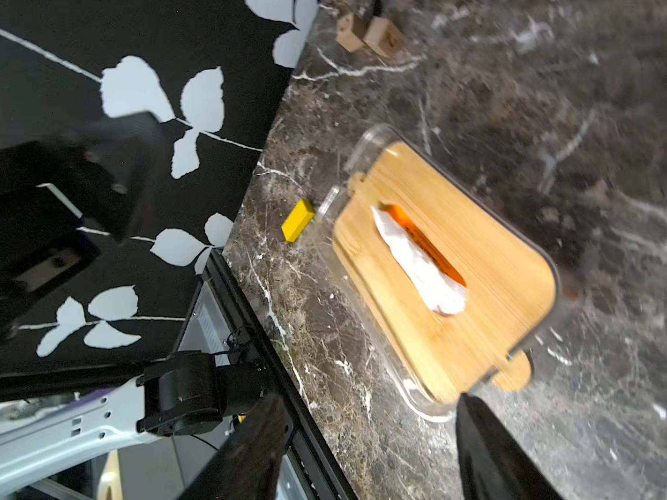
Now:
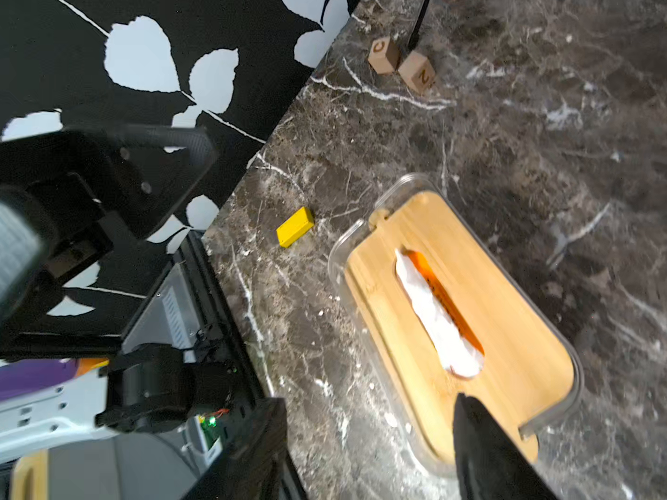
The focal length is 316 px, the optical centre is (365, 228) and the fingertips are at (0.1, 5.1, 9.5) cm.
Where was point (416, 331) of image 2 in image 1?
[401, 280]
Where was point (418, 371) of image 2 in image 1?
[408, 319]
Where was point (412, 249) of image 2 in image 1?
[389, 203]
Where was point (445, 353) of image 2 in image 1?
[428, 293]
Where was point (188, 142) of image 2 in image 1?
[134, 129]
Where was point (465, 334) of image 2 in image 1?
[446, 270]
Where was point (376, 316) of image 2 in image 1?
[364, 277]
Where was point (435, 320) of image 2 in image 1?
[413, 263]
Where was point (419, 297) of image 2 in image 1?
[397, 244]
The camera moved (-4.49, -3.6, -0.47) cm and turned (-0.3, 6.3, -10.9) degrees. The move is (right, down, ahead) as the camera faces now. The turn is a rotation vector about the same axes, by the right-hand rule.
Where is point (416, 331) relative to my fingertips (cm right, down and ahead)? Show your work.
Same point in image 1: (401, 280)
Lens distortion: small
Corrected for the turn = (401, 280) rotated by (0.3, -6.3, 10.9) degrees = (356, 281)
Shift in x = 356 - 416 = -60 px
Pixels from centre = 356 - 365 = -9 px
Depth = (focal length × move right - pixels from centre × move ahead) / shift = (316 × (-4.49) - (-9) × (-0.47)) / (-60) = (-1418.84 - 4.23) / (-60) = -1423.07 / (-60) = 23.7 cm
Right of the camera ≈ 3.9 cm
Down from the camera ≈ 7.2 cm
From the fingertips = (right, down, depth) - fingertips = (3.9, 7.2, 23.7) - (0.1, 5.1, 9.5) = (3.8, 2.1, 14.2) cm
Would the fingertips close on that exact spot? no
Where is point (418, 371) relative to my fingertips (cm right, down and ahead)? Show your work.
Same point in image 1: (408, 319)
Lens distortion: small
Corrected for the turn = (408, 319) rotated by (0.3, -6.3, 10.9) degrees = (356, 320)
Shift in x = 356 - 418 = -62 px
Pixels from centre = 356 - 365 = -9 px
Depth = (focal length × move right - pixels from centre × move ahead) / shift = (316 × (-4.49) - (-9) × (-0.47)) / (-62) = (-1418.84 - 4.23) / (-62) = -1423.07 / (-62) = 23.0 cm
Right of the camera ≈ 3.9 cm
Down from the camera ≈ 9.6 cm
From the fingertips = (right, down, depth) - fingertips = (3.9, 9.6, 23.0) - (0.1, 5.1, 9.5) = (3.8, 4.5, 13.5) cm
Would the fingertips close on that exact spot? no
